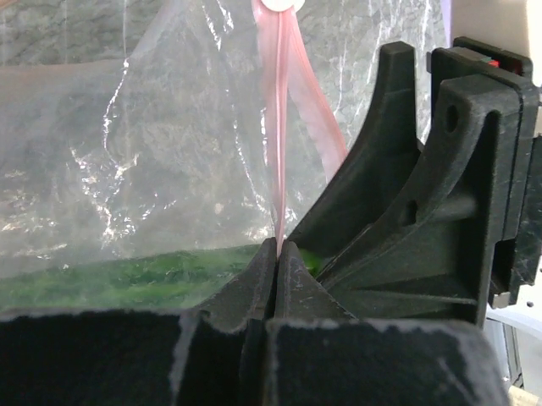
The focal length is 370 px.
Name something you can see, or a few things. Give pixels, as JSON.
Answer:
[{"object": "pink zipper", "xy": [278, 127]}]

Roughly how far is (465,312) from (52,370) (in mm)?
144

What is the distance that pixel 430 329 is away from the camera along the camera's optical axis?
1.27 inches

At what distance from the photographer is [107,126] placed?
29.1cm

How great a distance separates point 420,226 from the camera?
0.416ft

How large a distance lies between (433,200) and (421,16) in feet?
1.586

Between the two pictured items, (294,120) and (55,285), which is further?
(294,120)

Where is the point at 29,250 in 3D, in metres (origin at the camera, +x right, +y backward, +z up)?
(-0.170, -0.268, -0.034)

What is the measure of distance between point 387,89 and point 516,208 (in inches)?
2.81

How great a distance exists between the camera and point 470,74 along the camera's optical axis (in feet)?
0.365

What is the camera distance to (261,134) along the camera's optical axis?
36.4cm

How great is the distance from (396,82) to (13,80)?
25.4cm

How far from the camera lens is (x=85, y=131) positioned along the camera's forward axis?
284 millimetres

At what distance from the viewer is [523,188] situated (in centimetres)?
10.7

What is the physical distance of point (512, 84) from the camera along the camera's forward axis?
0.303ft

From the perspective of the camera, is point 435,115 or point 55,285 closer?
point 435,115

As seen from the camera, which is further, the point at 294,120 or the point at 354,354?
the point at 294,120

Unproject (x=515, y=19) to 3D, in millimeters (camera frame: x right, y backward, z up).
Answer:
(77, -109, 58)
